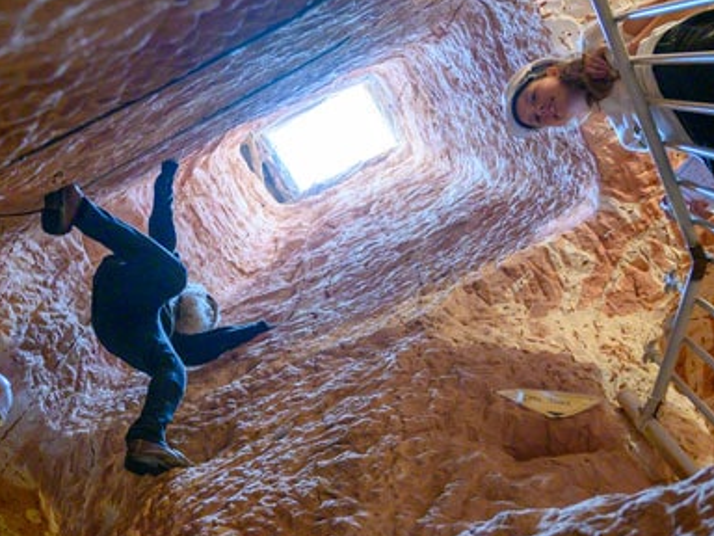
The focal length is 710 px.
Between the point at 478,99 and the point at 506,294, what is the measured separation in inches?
84.0

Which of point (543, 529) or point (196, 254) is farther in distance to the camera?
point (196, 254)

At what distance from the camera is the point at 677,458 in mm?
2202

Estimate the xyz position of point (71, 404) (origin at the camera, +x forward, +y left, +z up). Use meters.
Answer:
(3.97, 1.64, -0.78)

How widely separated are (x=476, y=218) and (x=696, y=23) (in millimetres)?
2406

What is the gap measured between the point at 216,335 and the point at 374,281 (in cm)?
101

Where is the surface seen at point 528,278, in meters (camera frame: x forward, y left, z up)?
(3.43, -0.82, -0.05)

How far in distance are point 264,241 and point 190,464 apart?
4.24m

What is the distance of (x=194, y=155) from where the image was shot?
18.0 ft

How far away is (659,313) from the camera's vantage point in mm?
3160

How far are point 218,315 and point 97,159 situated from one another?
196 centimetres

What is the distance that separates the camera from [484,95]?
4.93 m

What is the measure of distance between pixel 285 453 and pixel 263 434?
0.27 meters

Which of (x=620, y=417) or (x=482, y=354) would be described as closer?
(x=620, y=417)

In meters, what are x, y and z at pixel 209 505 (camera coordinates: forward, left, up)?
(2.52, 0.54, -0.86)

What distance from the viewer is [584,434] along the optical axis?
243cm

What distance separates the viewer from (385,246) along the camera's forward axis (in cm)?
492

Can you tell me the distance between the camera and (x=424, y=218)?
5157 mm

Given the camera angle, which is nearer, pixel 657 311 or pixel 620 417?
pixel 620 417

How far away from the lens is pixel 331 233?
20.3ft

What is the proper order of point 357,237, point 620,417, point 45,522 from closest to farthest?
point 620,417 < point 45,522 < point 357,237

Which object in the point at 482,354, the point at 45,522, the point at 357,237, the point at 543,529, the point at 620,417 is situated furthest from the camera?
the point at 357,237

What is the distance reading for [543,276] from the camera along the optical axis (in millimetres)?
3424
